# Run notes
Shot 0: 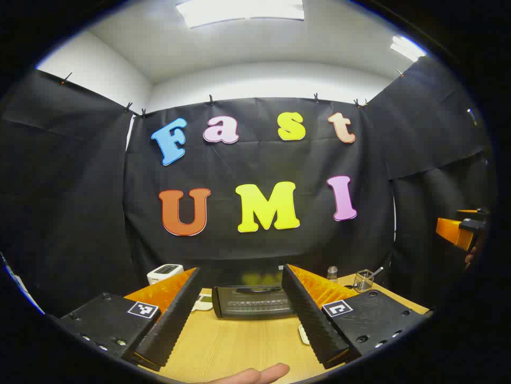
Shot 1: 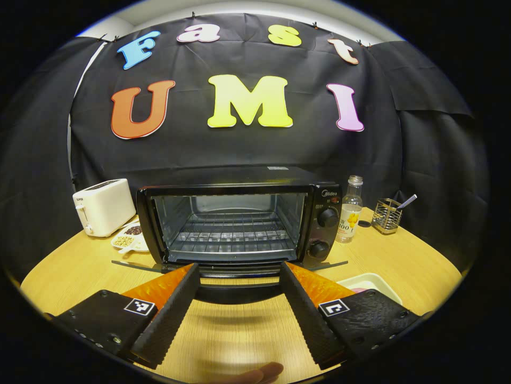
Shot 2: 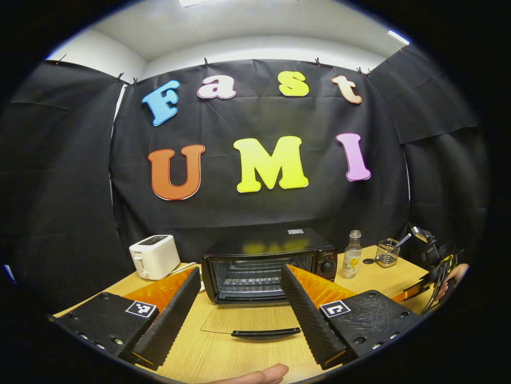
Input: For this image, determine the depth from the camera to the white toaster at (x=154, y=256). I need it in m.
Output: 0.487
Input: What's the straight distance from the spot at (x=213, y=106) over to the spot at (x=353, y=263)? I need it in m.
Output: 1.020
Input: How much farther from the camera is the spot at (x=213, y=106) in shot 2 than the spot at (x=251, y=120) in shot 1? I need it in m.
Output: 0.188
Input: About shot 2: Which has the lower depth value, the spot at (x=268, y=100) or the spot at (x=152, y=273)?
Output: spot at (x=152, y=273)
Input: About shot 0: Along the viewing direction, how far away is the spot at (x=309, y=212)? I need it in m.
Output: 0.923
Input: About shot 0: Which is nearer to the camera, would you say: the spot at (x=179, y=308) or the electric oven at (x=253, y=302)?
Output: spot at (x=179, y=308)
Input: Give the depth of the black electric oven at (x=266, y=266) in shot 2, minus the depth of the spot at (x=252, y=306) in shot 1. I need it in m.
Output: 0.340
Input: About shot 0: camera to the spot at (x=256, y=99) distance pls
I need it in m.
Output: 1.060
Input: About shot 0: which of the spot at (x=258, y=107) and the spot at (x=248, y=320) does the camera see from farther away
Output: spot at (x=258, y=107)
